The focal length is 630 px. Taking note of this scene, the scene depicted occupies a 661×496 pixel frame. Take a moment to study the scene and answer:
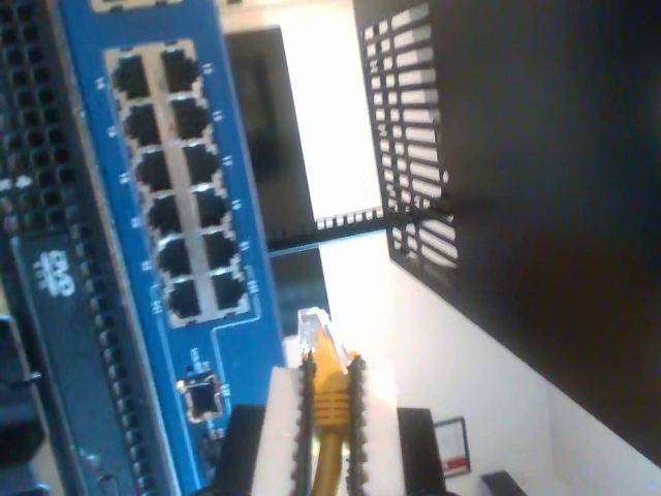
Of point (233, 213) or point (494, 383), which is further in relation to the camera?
point (494, 383)

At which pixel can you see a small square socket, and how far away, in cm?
(201,395), 21.2 cm

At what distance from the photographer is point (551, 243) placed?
33.8cm

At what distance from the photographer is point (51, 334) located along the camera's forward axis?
0.185 m

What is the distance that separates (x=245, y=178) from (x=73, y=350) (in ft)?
0.238

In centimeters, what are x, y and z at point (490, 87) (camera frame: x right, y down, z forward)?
(8.8, -9.2, 36.8)

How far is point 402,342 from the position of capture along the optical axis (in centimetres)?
457.4

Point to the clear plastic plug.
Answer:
(312, 329)

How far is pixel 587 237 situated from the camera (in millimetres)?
306

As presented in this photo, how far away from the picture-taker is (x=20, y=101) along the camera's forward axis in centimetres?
17.1

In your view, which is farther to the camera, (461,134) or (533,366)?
(461,134)

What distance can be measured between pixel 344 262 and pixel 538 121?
3604 millimetres

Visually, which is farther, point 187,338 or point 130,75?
point 187,338

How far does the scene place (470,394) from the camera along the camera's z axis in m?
4.929

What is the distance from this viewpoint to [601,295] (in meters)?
0.303

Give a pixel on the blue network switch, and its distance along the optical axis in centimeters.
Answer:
[156,207], 19.6 centimeters

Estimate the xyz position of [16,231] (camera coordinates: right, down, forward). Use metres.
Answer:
(-0.090, -0.004, 0.177)

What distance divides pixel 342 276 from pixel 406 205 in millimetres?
3389

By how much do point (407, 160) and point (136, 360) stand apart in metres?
0.394

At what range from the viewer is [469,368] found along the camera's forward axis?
4822 mm
